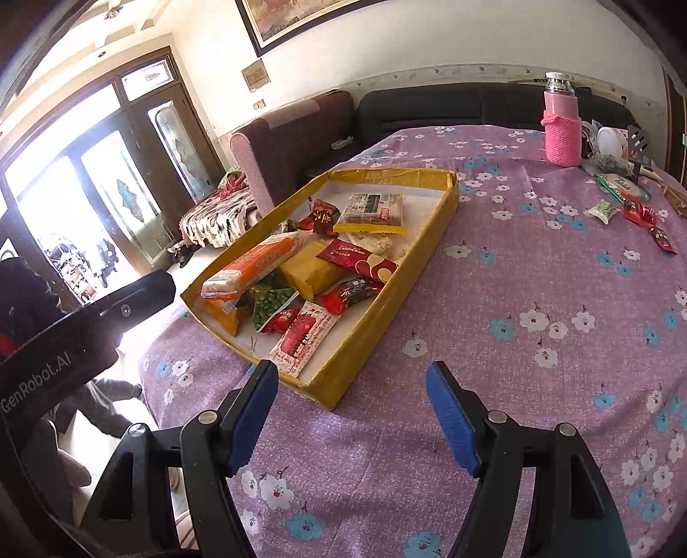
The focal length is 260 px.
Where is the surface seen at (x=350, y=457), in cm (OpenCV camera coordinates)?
(0.0, 10.3, 14.6)

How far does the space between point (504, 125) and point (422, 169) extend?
1.26 metres

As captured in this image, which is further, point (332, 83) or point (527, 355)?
point (332, 83)

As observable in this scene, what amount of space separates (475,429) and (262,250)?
25.3cm

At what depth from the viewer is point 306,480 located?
0.13 m

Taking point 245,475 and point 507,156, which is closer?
point 245,475

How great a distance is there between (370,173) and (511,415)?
37.3 cm

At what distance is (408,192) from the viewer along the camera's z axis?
14.29 inches

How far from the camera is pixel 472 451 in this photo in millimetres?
62

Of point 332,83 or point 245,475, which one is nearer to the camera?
point 245,475

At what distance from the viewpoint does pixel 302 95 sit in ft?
5.84

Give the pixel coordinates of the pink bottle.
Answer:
(563, 129)

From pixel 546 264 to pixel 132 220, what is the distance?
3.35 meters

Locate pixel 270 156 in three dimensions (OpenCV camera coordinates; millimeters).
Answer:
(-435, -750, 1247)

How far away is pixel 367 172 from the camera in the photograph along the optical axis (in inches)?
15.21

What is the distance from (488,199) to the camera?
0.31 m

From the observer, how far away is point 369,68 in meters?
1.36

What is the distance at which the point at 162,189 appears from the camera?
91.25 inches
